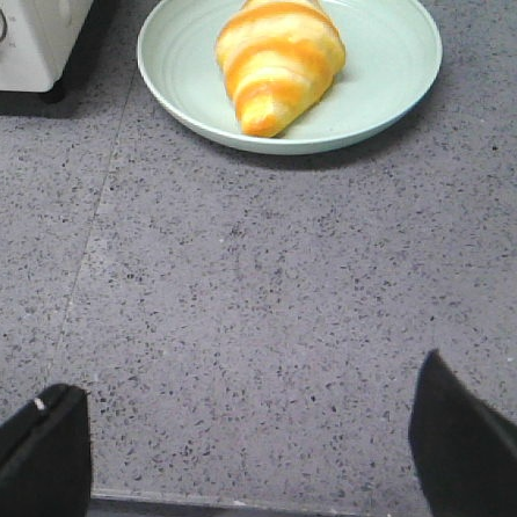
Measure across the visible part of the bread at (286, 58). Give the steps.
Real size ≈ 7.7 cm
Endpoints: (223, 83), (340, 37)
Size in pixels = √((340 - 223)² + (83 - 37)²) = 126 px
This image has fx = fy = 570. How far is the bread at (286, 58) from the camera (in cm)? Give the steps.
Depth = focal length × real size / size in pixels = 570 × 7.7 / 126 = 34.8 cm
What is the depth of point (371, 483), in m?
0.242
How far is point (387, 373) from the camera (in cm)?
27.0
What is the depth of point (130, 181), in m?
0.347
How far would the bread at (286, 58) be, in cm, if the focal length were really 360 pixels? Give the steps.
Depth = focal length × real size / size in pixels = 360 × 7.7 / 126 = 22.0 cm
